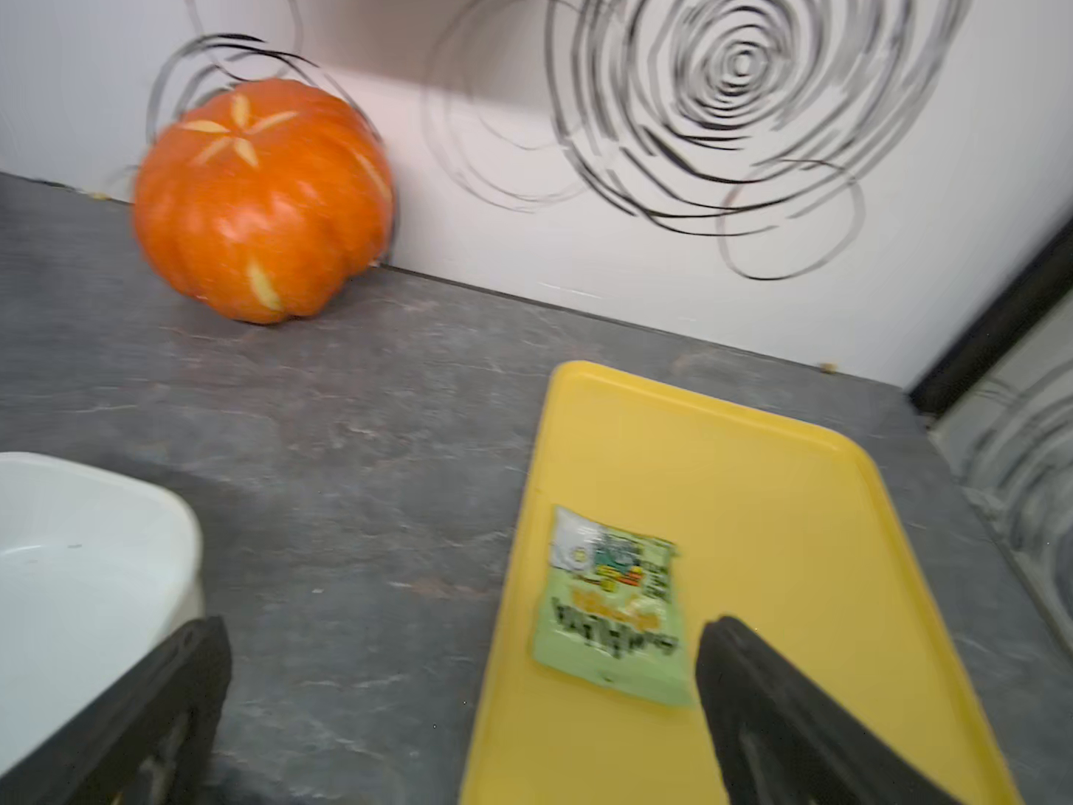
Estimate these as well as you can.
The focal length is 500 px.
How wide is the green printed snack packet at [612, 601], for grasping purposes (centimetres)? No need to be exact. about 8 cm
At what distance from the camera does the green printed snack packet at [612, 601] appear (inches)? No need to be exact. about 12 in
